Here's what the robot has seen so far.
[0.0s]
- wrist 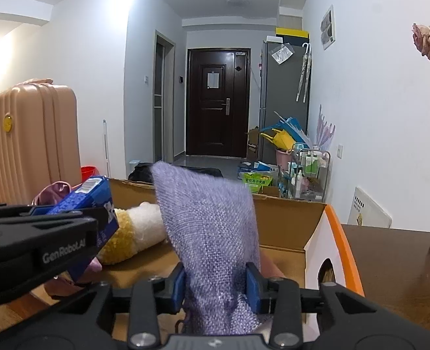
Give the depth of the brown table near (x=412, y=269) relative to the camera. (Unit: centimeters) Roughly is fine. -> 23 centimeters
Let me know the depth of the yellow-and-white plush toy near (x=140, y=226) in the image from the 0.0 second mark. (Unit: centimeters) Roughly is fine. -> 25 centimeters
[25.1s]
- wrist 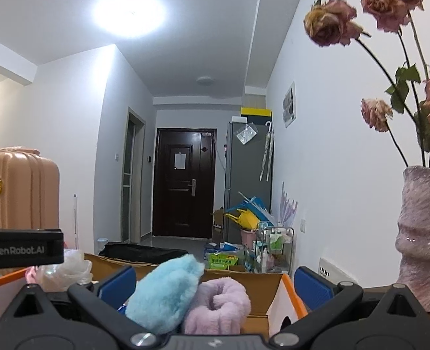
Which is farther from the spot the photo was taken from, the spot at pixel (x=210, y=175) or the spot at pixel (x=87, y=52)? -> The spot at pixel (x=210, y=175)
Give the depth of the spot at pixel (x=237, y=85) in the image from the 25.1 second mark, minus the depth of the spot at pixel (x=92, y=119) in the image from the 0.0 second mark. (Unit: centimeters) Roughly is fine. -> 133 centimeters
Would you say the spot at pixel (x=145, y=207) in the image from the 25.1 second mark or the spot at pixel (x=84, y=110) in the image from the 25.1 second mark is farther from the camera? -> The spot at pixel (x=145, y=207) in the image from the 25.1 second mark
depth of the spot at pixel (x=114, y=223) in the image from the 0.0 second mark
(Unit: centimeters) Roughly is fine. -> 20 centimeters
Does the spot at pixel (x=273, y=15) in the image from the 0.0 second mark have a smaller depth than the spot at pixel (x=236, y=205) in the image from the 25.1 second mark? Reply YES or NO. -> NO
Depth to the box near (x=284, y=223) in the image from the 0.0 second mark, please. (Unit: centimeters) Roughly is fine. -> 28 centimeters
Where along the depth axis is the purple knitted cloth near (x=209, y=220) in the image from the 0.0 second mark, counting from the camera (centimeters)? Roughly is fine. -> 13 centimeters
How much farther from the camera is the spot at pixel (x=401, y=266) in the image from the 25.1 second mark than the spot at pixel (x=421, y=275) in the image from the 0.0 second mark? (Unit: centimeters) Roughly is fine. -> 10 centimeters
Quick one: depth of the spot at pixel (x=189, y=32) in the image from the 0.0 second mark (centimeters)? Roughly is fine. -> 407 centimeters
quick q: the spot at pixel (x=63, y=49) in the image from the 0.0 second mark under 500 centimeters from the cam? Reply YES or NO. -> YES
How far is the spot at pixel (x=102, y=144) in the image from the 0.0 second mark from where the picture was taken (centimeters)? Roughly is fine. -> 257 centimeters
